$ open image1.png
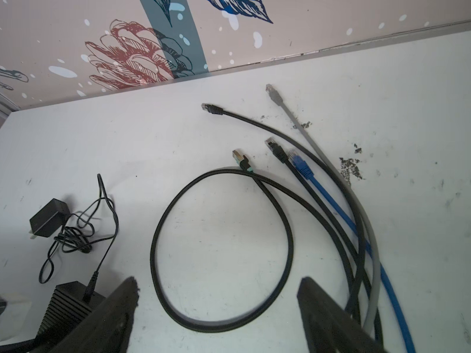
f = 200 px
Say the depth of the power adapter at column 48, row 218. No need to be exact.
approx. 296 mm
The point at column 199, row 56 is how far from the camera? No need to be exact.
approx. 419 mm
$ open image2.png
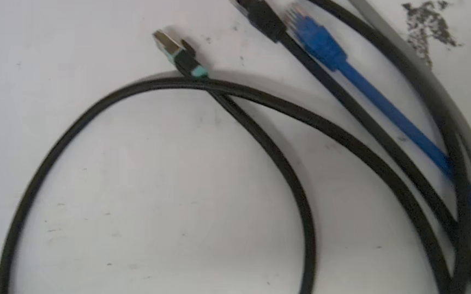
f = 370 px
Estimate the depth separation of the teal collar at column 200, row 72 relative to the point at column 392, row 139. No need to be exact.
approx. 34 mm
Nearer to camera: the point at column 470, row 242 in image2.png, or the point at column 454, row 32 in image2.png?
the point at column 470, row 242 in image2.png
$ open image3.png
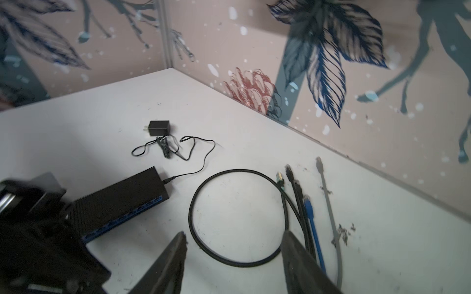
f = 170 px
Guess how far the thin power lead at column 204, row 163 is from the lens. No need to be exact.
approx. 388 mm
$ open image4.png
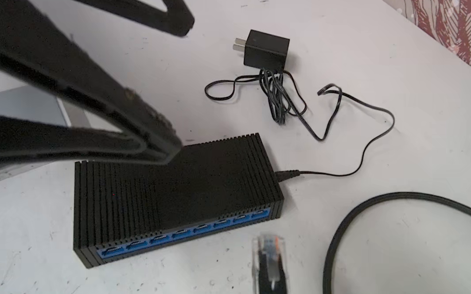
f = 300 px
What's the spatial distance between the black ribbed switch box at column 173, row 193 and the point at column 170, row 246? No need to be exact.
approx. 36 mm
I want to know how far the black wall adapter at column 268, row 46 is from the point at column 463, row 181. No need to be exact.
approx. 246 mm
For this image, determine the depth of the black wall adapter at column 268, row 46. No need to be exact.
approx. 344 mm
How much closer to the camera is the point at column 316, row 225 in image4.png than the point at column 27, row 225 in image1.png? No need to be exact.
94 mm
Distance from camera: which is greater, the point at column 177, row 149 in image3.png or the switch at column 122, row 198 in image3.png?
the point at column 177, row 149 in image3.png
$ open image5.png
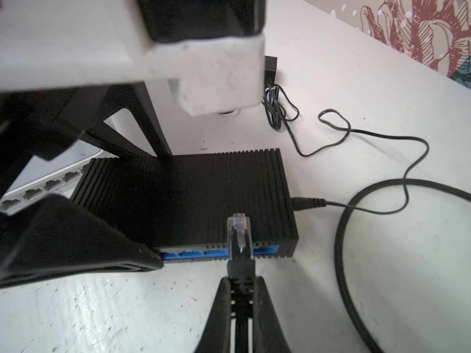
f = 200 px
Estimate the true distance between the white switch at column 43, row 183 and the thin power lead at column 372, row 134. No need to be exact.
approx. 345 mm
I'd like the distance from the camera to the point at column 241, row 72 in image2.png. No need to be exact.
approx. 222 mm
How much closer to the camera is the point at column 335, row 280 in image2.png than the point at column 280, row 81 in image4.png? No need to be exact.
149 mm
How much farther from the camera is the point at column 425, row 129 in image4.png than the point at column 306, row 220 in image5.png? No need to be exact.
135 mm
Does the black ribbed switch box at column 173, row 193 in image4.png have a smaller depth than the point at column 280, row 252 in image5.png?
no
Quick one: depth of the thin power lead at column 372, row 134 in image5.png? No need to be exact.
approx. 240 mm
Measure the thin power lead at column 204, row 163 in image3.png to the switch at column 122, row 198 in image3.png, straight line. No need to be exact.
approx. 167 mm
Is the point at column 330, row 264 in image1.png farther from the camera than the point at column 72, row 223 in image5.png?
yes
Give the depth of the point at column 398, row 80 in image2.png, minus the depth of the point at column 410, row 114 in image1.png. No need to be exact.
-93 mm
